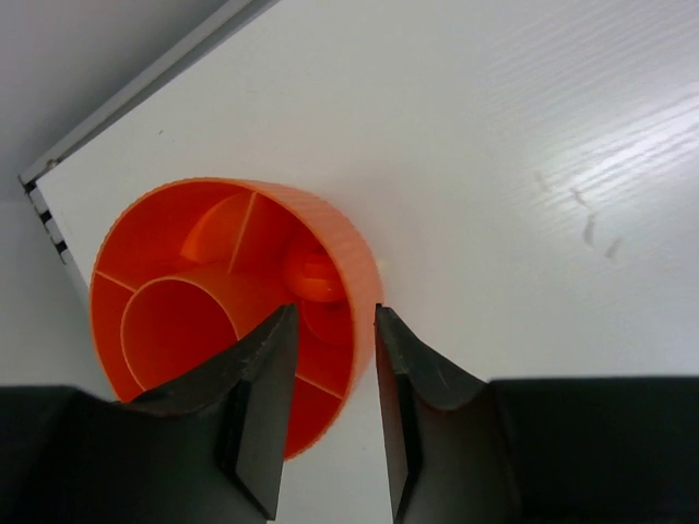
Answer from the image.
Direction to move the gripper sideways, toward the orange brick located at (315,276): left.
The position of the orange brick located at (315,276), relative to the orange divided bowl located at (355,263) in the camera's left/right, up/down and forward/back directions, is 21 millimetres to the left, 7 millimetres down and 9 millimetres forward.
